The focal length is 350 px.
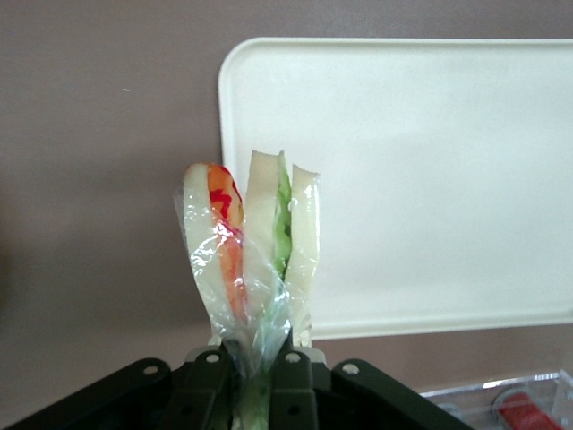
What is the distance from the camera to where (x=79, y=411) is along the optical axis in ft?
0.297

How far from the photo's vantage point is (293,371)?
0.358 ft

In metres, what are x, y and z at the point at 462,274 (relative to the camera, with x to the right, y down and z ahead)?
(0.172, 0.054, 0.343)

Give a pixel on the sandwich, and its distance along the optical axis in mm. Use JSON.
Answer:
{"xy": [255, 255], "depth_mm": 130}

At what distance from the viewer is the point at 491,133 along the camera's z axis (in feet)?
0.976

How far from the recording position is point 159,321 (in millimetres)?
333

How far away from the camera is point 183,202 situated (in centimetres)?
13.5

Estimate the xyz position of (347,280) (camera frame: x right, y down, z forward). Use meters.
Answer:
(0.057, 0.059, 0.334)

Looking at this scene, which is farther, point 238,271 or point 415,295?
point 415,295

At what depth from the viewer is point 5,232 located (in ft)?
0.957

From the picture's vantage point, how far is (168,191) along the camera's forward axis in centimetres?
29.2

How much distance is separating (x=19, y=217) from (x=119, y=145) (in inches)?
4.22

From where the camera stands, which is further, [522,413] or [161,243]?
[522,413]

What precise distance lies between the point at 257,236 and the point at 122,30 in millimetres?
215

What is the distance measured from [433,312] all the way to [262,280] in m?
0.286

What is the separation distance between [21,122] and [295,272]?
0.863 ft

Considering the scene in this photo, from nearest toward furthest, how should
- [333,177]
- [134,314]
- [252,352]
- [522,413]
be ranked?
[252,352] < [333,177] < [134,314] < [522,413]

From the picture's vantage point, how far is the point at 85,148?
0.901ft
